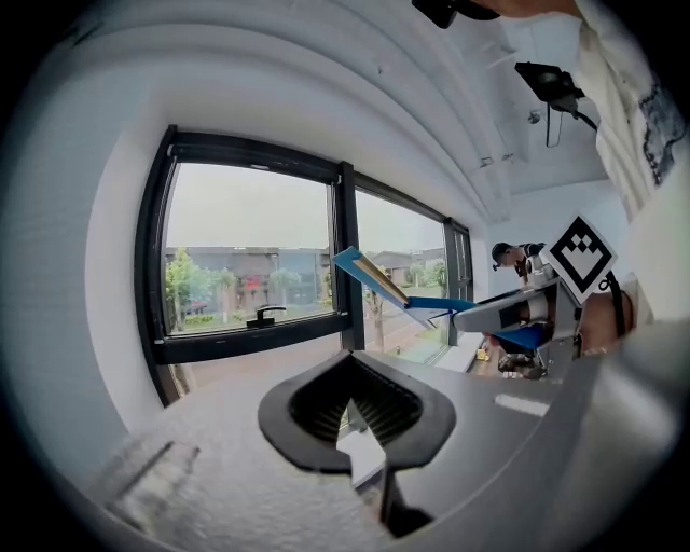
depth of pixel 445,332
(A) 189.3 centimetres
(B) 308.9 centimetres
(A)

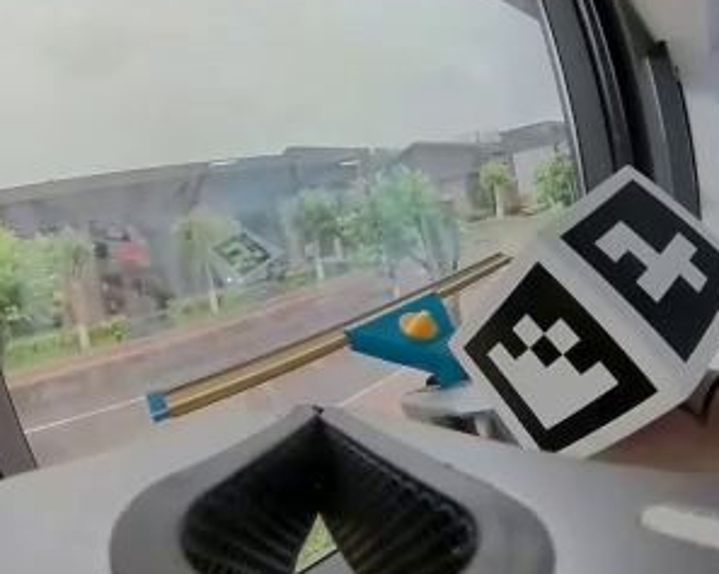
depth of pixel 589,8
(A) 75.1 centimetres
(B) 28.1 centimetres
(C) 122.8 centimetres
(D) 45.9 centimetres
(D)

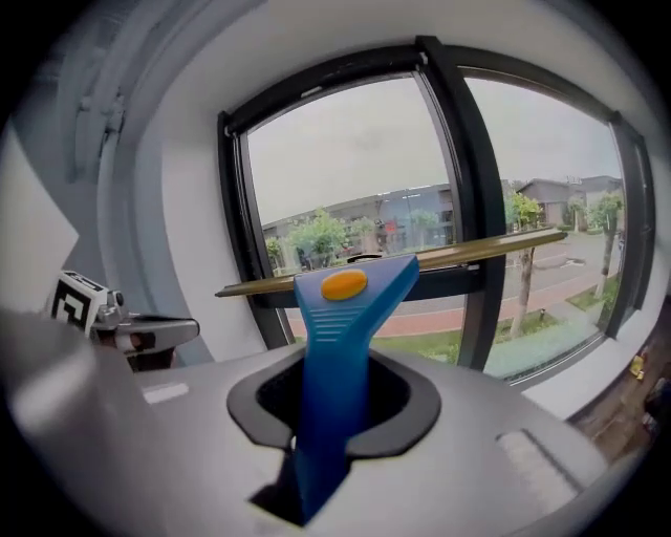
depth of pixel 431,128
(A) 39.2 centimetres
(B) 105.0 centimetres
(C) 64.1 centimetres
(A)

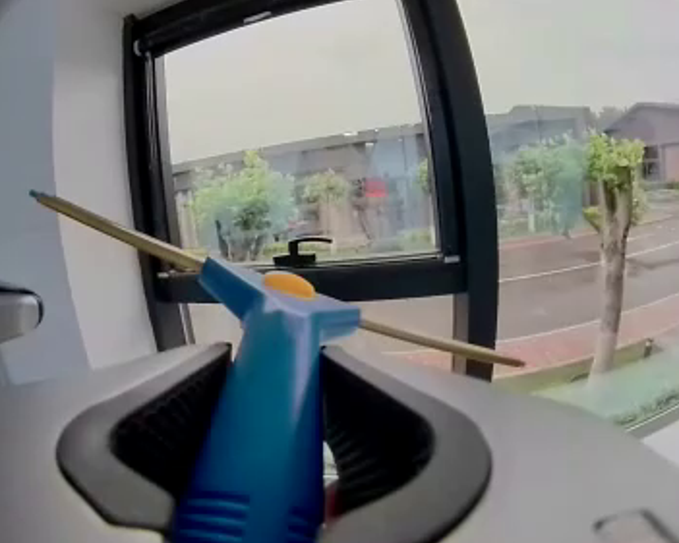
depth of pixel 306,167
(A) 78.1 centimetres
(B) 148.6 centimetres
(A)

